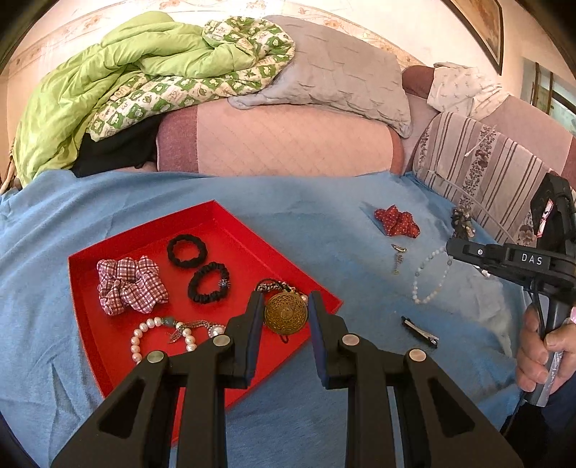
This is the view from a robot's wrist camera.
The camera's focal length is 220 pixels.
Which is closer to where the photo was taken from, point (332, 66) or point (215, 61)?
Point (215, 61)
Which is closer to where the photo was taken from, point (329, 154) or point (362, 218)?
Point (362, 218)
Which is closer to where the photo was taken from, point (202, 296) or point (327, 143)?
Point (202, 296)
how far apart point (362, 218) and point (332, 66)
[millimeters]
~470 millimetres
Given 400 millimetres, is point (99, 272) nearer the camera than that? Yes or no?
Yes
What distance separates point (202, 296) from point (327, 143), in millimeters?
~525 millimetres
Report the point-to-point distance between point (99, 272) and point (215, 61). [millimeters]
~476 millimetres
